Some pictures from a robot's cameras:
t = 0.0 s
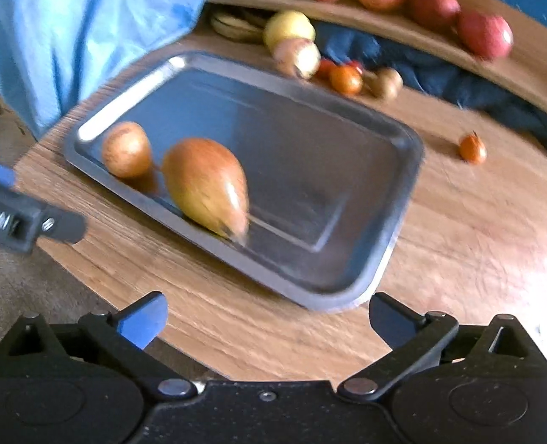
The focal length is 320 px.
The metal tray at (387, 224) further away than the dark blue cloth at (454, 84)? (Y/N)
N.
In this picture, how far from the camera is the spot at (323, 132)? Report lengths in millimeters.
274mm.
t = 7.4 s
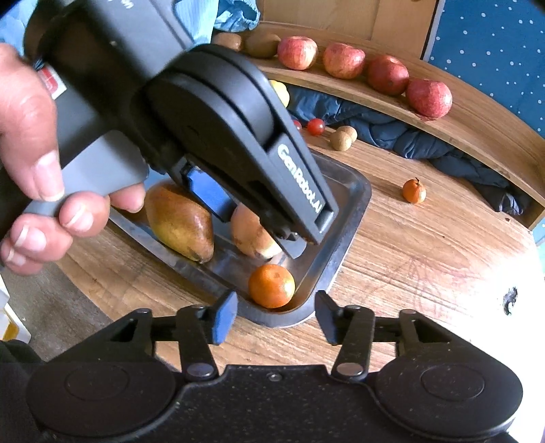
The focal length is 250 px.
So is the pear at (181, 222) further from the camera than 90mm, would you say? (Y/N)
Y.
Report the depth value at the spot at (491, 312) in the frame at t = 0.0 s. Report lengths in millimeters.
183mm.
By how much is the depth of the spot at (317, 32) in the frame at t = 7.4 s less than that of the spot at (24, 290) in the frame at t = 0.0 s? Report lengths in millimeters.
553mm.
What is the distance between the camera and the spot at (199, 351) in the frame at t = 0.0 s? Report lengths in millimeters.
169mm.
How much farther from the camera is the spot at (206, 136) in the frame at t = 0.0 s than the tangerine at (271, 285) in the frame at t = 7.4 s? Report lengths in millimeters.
104mm.
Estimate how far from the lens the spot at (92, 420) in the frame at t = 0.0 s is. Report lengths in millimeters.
41mm.
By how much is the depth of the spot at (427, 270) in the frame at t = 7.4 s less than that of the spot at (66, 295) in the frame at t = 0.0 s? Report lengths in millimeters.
650mm.
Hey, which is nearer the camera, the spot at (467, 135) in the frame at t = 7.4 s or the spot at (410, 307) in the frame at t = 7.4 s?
The spot at (410, 307) in the frame at t = 7.4 s.
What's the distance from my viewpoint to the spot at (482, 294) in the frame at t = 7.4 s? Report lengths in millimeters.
198mm.
